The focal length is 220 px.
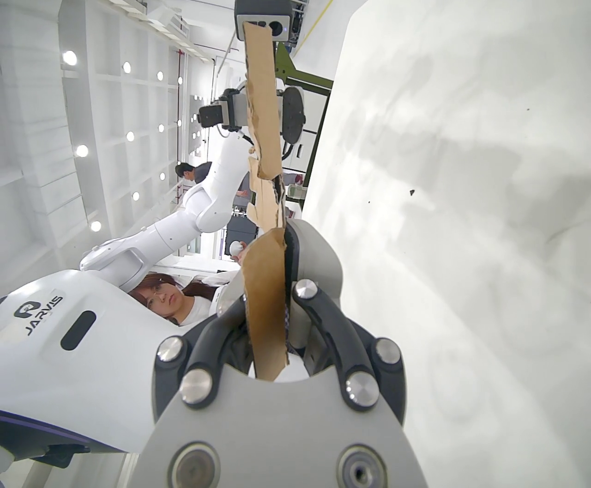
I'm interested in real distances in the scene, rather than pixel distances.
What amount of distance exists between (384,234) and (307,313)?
27.8 cm

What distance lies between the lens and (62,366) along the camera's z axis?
27.5 cm

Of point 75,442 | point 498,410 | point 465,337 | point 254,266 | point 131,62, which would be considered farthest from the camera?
point 131,62

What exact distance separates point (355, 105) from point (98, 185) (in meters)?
5.39

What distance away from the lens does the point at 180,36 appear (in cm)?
449.1

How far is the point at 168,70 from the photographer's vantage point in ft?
17.84

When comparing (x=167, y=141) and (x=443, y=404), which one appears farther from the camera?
(x=167, y=141)

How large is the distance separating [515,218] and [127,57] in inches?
250.46

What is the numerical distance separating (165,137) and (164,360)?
7.19 metres

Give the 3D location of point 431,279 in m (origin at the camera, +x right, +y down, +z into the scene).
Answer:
(0.151, 0.051, 0.232)

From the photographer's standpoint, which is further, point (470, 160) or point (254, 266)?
point (470, 160)

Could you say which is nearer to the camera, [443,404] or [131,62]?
[443,404]

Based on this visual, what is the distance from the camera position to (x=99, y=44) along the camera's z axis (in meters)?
3.51

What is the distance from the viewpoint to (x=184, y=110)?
6039mm

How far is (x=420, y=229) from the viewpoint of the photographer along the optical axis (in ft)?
0.84

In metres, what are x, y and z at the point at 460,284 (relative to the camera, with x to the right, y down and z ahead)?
(0.158, 0.049, 0.198)

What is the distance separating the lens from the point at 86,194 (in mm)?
4089

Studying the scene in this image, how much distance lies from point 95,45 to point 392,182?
574.1 centimetres

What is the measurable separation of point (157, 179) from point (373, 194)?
268.94 inches

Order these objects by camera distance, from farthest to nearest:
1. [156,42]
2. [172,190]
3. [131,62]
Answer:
[172,190]
[156,42]
[131,62]

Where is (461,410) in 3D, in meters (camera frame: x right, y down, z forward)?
(0.149, 0.157, 0.174)

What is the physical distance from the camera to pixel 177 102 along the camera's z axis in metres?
6.00

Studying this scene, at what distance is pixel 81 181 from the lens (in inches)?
156.02
